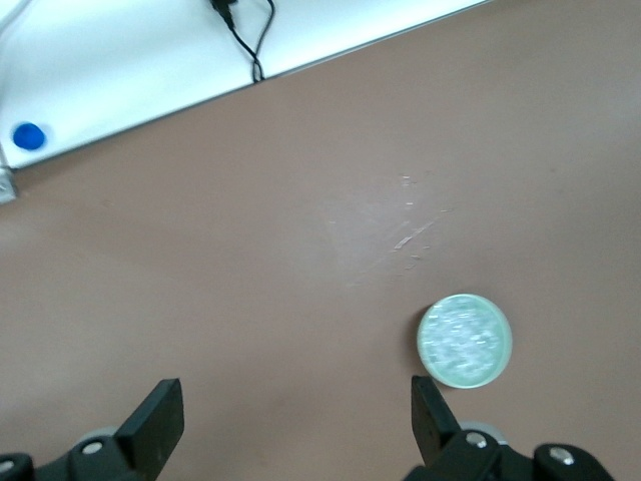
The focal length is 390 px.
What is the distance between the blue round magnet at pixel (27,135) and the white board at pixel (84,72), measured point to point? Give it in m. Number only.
0.13

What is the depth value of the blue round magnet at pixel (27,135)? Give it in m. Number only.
0.59

